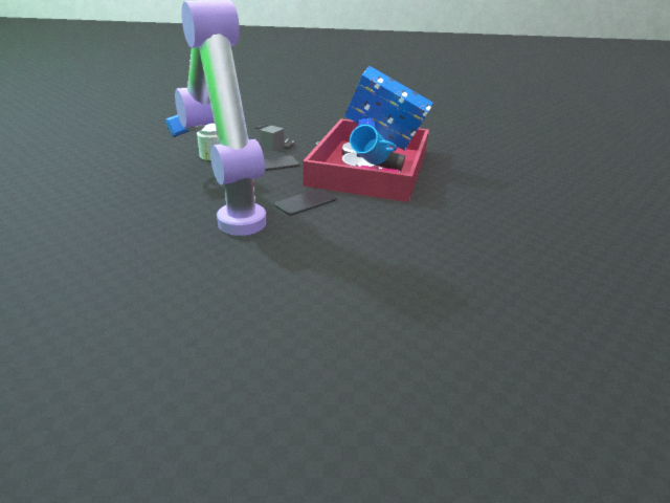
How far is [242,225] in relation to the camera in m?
1.106

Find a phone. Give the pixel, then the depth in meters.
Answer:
[305,201], 1.265 meters

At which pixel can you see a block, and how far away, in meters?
(271,137), 1.563 meters

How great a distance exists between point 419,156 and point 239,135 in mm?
562

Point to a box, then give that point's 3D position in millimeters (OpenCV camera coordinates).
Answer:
(388,107), at (156, -416, 1400)

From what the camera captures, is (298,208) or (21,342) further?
(298,208)

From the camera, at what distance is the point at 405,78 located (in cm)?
251.9

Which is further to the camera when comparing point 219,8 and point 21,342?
point 219,8

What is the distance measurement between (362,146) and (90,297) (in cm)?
80.8

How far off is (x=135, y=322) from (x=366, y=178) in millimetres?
700

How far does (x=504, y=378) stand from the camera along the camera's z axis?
0.779 metres

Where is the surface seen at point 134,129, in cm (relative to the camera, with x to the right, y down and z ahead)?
(-70.8, -43.1, 171.0)

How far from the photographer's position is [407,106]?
1373mm

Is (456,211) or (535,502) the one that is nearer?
(535,502)

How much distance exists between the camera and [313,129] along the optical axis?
5.837ft

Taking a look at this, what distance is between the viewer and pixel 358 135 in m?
1.327

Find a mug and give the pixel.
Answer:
[366, 141]

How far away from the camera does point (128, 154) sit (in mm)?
1514

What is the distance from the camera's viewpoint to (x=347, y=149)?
4.974 feet

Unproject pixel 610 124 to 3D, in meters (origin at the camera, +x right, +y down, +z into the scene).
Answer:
(1.119, -0.516, 1.965)

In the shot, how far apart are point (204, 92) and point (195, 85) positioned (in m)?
0.025
